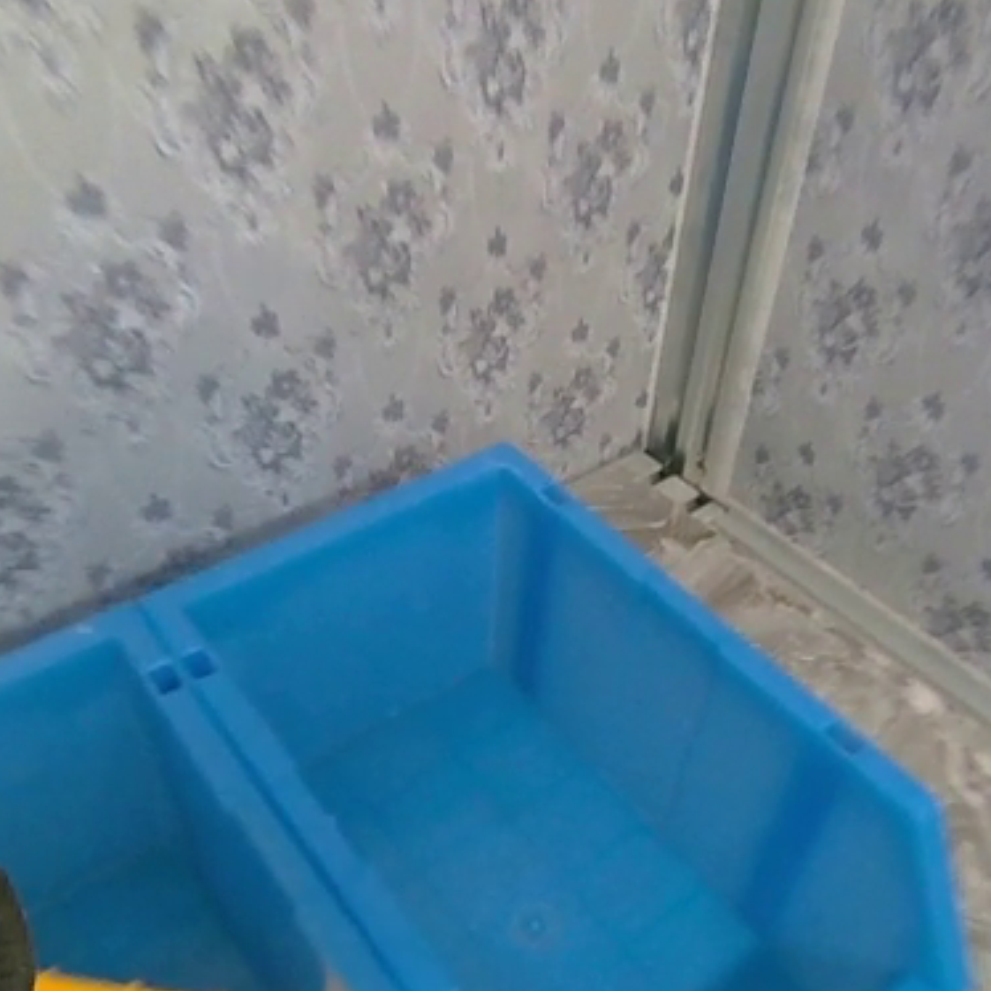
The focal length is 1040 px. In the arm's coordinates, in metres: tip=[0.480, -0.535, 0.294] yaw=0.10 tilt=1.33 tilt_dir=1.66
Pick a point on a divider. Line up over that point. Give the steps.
Divider: at (284, 841)
Going straight down, the gripper lands: below the image
Offset right in the image ≈ -0.054 m
Offset up in the image ≈ 0.113 m
Image right, in the arm's axes = (cos(yaw), sin(yaw)) = (cos(0.10), sin(0.10)) = (0.995, 0.100)
Image up, in the arm's axes = (-sin(yaw), cos(yaw)) = (-0.100, 0.995)
Move = offset right · image right + offset up · image up = -0.054 · (0.995, 0.100) + 0.113 · (-0.100, 0.995) = (-0.065, 0.107) m
Target = tip + move = (0.480, -0.535) + (-0.065, 0.107) = (0.415, -0.428) m
Length of the move = √((-0.065)² + 0.107²) = 0.125 m
Lined up to begin with (within 0.02 m)? 0.125 ≥ 0.02, so no
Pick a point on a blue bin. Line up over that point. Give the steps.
Blue bin: at (894, 891)
Going straight down, the gripper lands: below the image
Offset right in the image ≈ 0.121 m
Offset up in the image ≈ 0.126 m
Image right, in the arm's axes = (cos(yaw), sin(yaw)) = (cos(0.10), sin(0.10)) = (0.995, 0.100)
Image up, in the arm's axes = (-sin(yaw), cos(yaw)) = (-0.100, 0.995)
Move = offset right · image right + offset up · image up = 0.121 · (0.995, 0.100) + 0.126 · (-0.100, 0.995) = (0.108, 0.137) m
Target = tip + move = (0.480, -0.535) + (0.108, 0.137) = (0.588, -0.398) m
Length of the move = √(0.108² + 0.137²) = 0.174 m
Lined up to begin with (within 0.02 m)? 0.174 ≥ 0.02, so no
